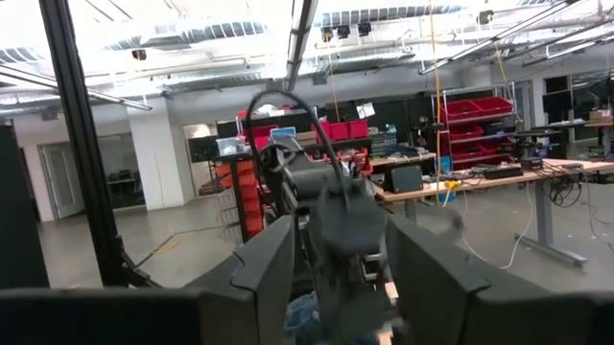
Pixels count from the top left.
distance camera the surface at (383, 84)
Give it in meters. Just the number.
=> 5.712
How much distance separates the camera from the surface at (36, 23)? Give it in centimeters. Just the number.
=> 323.1
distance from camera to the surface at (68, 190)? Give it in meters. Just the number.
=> 5.376
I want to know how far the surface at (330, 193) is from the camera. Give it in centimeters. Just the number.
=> 30.0
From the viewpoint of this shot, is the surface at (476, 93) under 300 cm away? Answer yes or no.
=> No
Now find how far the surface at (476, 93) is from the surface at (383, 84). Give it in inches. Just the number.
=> 69.2
